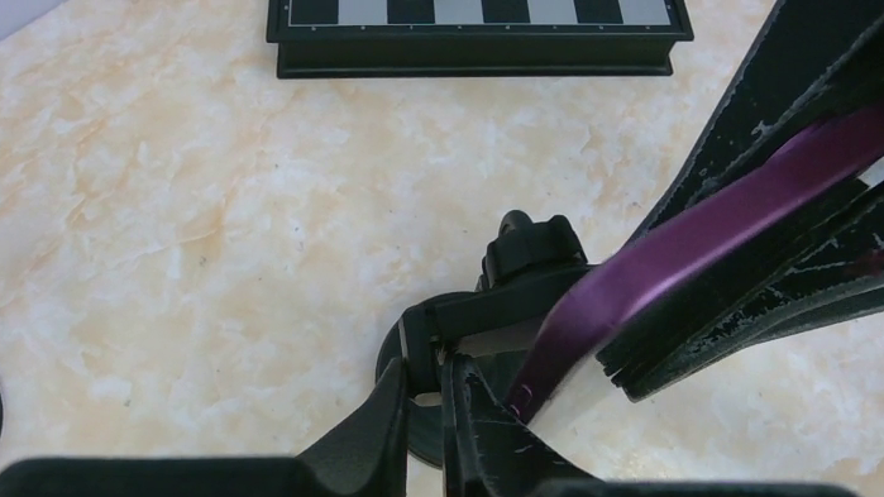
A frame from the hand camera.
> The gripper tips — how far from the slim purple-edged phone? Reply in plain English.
From the fingertips, the distance to the slim purple-edged phone comes to 0.101 m.
